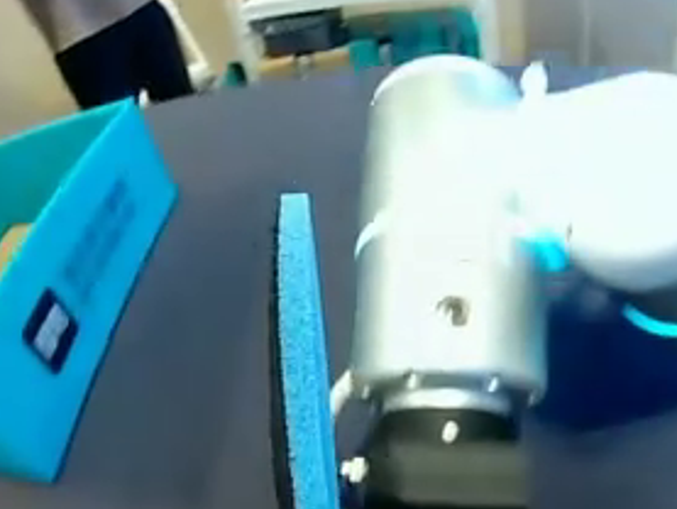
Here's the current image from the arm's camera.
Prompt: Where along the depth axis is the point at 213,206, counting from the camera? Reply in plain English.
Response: The estimated depth of the point at 213,206 from the camera is 22.8 inches.

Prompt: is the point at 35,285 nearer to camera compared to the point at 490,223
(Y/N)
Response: N.

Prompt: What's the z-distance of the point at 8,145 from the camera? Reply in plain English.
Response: Judging by eye, the point at 8,145 is 21.8 inches from the camera.

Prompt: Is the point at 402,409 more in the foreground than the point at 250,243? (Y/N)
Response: Y.

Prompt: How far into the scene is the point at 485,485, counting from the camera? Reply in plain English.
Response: The z-distance from the camera to the point at 485,485 is 7.3 inches.

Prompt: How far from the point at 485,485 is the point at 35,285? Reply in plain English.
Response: The point at 485,485 lies at a distance from the point at 35,285 of about 14.0 inches.

